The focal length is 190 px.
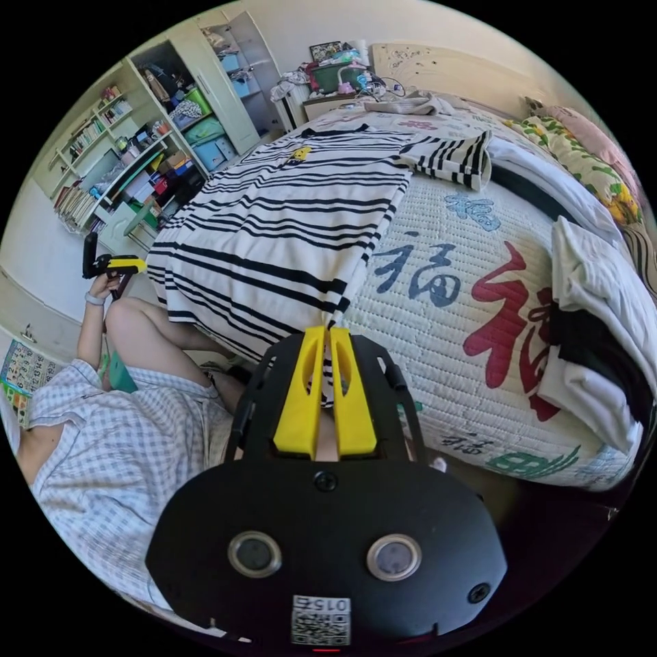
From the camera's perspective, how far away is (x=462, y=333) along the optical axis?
172 millimetres

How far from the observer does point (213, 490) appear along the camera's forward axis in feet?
0.126

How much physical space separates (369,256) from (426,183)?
212mm

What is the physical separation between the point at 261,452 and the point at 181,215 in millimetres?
637

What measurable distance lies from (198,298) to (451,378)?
0.420m

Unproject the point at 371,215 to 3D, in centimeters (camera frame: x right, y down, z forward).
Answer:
(6.2, -16.1, 23.7)

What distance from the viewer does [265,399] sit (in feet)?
0.241

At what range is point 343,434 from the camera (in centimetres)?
6.2

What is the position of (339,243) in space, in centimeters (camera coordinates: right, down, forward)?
(1.5, -11.2, 23.0)

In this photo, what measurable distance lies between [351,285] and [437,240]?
0.134 meters

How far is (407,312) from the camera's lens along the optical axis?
19.3cm

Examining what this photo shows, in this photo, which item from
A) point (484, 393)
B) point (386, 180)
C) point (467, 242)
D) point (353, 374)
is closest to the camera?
point (353, 374)

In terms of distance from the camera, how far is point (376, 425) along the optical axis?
0.211 ft

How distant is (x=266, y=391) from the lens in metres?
0.077

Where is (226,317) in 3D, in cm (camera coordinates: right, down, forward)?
(-17.1, -2.6, 30.1)

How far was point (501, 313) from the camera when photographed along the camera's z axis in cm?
16.0

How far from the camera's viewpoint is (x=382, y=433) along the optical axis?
0.061m

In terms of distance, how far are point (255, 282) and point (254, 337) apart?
0.083 meters

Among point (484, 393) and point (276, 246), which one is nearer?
point (484, 393)

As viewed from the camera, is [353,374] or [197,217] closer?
[353,374]

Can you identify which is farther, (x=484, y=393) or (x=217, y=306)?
(x=217, y=306)

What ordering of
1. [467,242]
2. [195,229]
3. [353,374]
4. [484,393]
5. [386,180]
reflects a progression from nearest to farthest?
[353,374] < [484,393] < [467,242] < [386,180] < [195,229]

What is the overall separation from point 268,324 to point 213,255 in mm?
170
